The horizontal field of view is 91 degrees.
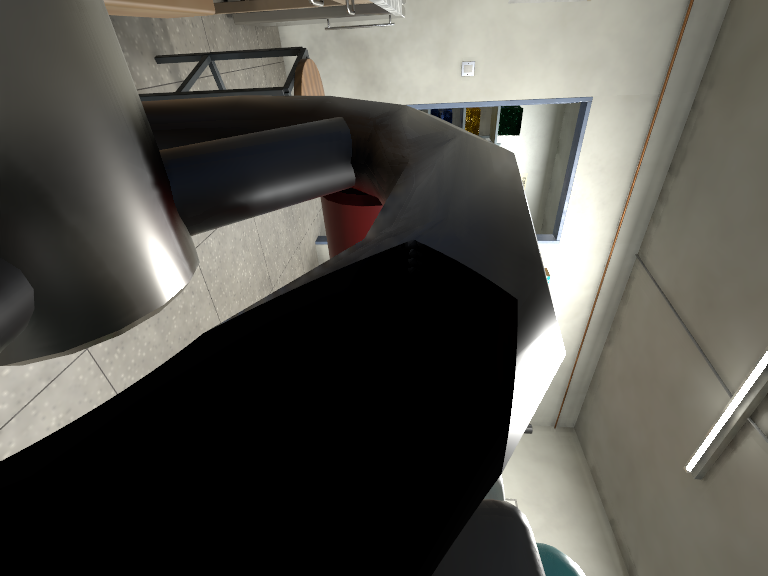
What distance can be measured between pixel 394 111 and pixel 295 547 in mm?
56

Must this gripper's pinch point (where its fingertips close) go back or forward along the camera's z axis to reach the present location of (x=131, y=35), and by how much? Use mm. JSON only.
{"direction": "forward", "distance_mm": 1122}

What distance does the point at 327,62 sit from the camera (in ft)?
8.358

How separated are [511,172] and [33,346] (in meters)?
0.050

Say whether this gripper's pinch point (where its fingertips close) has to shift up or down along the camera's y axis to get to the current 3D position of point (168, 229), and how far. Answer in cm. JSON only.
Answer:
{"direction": "up", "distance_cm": 2.3}

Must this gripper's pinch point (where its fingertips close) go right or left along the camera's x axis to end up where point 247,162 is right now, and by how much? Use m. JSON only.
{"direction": "left", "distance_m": 0.020}

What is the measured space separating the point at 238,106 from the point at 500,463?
0.276ft

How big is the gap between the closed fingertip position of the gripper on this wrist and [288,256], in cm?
267.0

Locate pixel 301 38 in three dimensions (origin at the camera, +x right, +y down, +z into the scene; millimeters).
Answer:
(-546, -1650, 2484)

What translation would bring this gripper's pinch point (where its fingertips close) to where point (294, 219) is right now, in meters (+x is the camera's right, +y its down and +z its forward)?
(-0.669, -0.528, 2.685)

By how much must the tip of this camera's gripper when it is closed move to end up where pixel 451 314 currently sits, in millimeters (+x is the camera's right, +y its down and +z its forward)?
(6, -14, -79)

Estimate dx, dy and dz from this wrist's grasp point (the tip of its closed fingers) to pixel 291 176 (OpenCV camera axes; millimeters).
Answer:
(-15, -33, -63)

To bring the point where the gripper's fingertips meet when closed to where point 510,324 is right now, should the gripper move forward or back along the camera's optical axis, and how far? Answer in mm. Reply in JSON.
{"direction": "back", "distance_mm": 85}

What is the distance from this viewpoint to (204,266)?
1664mm

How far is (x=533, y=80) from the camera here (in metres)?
2.493

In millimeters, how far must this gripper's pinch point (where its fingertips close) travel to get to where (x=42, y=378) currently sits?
1234

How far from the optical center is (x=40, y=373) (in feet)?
3.139

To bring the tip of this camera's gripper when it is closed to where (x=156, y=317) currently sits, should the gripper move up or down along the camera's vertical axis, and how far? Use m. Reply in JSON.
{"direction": "down", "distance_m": 0.091}

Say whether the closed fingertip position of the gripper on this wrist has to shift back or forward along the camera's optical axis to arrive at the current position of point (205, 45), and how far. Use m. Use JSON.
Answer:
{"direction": "forward", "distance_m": 1.538}

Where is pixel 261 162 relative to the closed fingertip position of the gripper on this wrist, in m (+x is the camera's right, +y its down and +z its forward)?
(-0.019, -0.034, -0.065)
